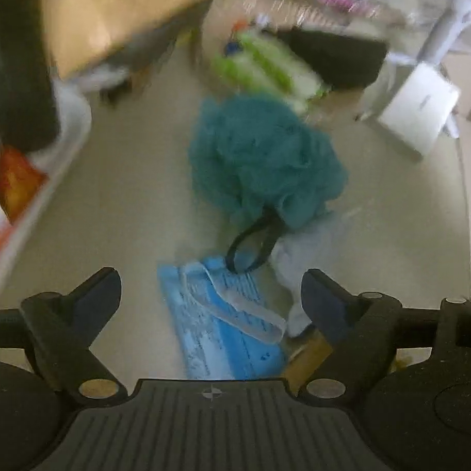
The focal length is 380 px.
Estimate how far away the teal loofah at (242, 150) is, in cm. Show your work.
Actual size: about 12.0 cm
Endpoints: (199, 119), (324, 208)
Size in pixels = sqrt((324 - 199)^2 + (208 - 119)^2) = 153 px
Distance = focal length * actual size / size in pixels = 380 * 12.0 / 153 = 29.8 cm
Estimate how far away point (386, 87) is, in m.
0.476
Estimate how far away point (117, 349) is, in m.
0.267
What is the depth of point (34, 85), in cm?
29.1
